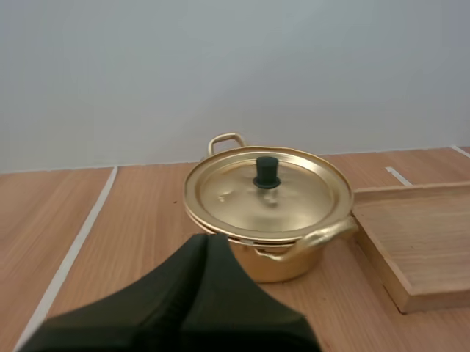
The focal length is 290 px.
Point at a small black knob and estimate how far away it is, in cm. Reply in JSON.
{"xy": [266, 180], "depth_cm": 27.8}
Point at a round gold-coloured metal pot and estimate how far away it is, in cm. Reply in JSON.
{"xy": [280, 220], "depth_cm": 24.5}
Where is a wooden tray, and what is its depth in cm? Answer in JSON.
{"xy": [413, 237], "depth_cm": 31.2}
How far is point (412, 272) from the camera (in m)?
0.272
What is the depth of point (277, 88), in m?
0.444
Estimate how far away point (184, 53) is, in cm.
40.4
